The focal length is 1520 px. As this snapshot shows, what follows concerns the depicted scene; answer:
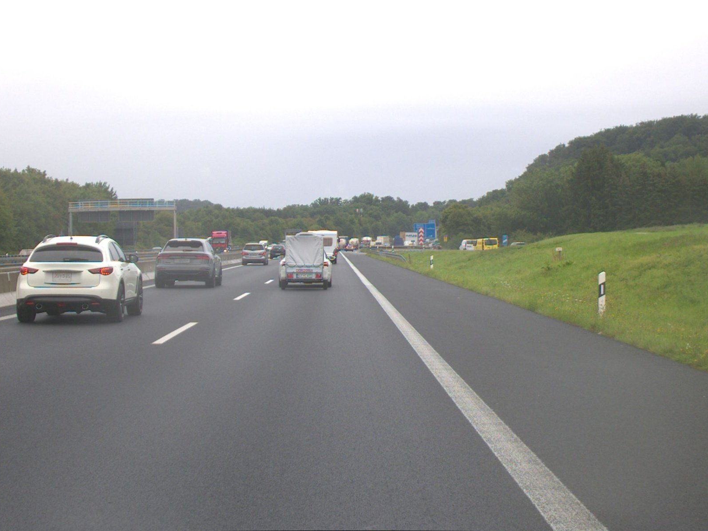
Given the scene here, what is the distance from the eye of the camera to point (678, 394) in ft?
51.0

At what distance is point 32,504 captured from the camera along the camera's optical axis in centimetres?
874

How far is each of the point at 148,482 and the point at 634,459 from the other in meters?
3.48

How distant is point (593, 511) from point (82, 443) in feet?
14.6

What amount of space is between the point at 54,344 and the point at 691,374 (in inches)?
374

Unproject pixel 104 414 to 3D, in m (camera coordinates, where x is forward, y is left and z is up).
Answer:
(13.29, 2.19, -1.30)

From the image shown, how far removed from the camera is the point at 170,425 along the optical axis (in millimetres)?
12650

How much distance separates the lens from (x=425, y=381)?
55.0 ft

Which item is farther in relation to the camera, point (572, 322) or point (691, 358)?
point (572, 322)

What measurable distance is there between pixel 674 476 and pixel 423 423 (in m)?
3.21

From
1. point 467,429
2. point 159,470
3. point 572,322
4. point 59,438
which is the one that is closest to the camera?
point 159,470

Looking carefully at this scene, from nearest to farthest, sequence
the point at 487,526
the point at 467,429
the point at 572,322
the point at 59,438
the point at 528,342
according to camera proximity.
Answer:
the point at 487,526
the point at 59,438
the point at 467,429
the point at 528,342
the point at 572,322

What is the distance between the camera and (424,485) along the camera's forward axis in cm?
955

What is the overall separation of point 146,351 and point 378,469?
10.8m

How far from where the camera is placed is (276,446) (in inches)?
445

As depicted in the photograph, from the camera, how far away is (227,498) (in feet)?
30.0

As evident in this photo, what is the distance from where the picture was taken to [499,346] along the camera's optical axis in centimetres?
2237

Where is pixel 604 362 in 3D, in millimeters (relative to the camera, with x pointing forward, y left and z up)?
(20125, -3320, -1270)

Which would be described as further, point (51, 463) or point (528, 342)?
point (528, 342)

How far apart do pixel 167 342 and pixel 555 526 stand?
14.9m

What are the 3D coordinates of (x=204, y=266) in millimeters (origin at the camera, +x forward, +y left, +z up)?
(50809, 5012, -43)

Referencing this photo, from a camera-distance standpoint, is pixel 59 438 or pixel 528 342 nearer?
pixel 59 438

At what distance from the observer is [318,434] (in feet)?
39.5
